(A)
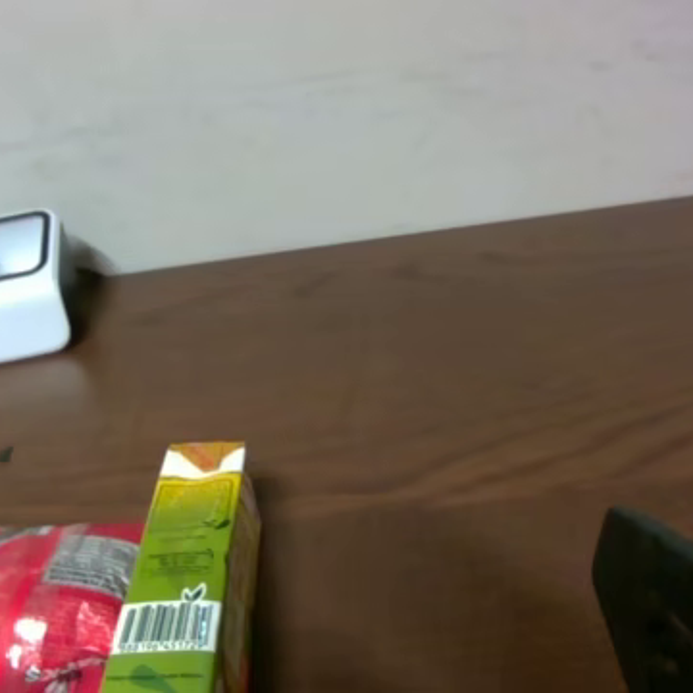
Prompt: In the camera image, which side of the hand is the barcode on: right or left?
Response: left

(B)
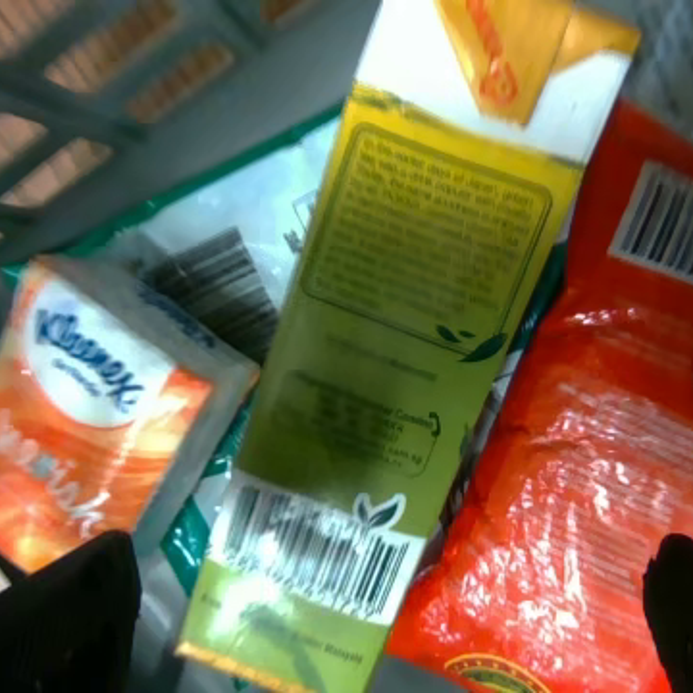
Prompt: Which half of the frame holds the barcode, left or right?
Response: right

